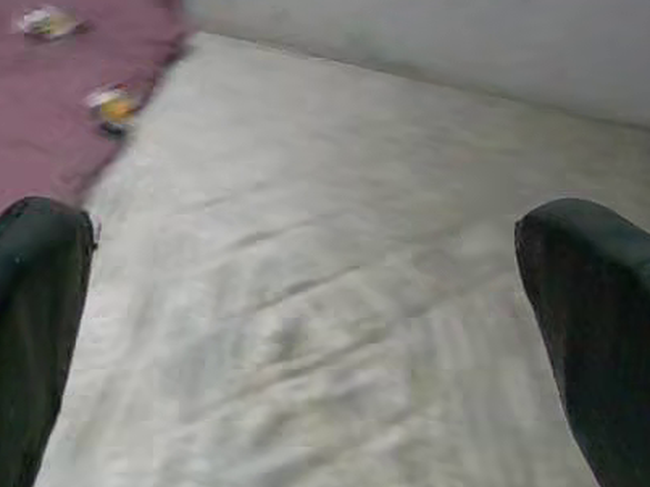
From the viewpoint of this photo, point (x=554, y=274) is 10 centimeters away.
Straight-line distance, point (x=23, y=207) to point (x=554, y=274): 7 centimeters.
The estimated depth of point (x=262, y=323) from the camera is 67 centimeters.
